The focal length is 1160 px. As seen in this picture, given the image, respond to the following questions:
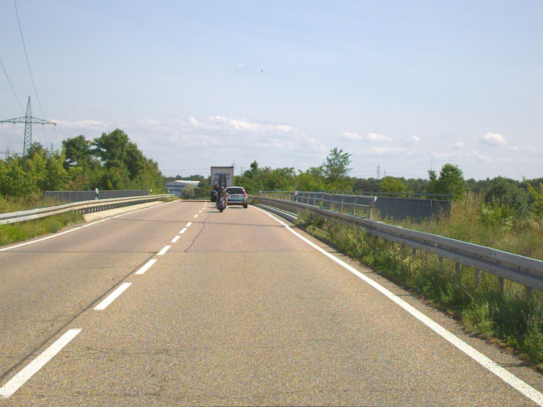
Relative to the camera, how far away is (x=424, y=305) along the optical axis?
1496cm

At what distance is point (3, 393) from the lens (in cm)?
866

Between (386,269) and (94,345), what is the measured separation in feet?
32.4

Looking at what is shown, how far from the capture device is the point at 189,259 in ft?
80.6

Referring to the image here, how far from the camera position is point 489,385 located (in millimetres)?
9013

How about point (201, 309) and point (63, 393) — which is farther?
point (201, 309)

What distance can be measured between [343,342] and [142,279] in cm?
836

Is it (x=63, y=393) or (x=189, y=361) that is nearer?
(x=63, y=393)

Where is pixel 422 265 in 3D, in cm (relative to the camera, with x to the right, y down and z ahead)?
(233, 95, 1788)

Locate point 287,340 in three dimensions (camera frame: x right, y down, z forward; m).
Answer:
(0.16, 1.37, 11.70)

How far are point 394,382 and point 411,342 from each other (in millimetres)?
2410

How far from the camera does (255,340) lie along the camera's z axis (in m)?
11.9

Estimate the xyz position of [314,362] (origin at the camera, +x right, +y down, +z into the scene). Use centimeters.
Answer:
(38, 140, 1027)

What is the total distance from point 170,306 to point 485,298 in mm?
4182

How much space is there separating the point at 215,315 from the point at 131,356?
3.51m

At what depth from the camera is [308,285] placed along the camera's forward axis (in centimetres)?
1803

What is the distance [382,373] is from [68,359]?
284 centimetres

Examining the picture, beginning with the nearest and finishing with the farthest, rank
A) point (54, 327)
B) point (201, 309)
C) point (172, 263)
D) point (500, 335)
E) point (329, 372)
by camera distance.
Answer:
point (329, 372), point (500, 335), point (54, 327), point (201, 309), point (172, 263)

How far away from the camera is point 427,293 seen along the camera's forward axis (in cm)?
1603

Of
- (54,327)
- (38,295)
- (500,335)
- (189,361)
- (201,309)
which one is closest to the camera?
(189,361)

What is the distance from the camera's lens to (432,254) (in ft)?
63.5

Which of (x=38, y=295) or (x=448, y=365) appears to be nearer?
(x=448, y=365)

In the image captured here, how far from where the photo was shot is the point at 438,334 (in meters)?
12.0
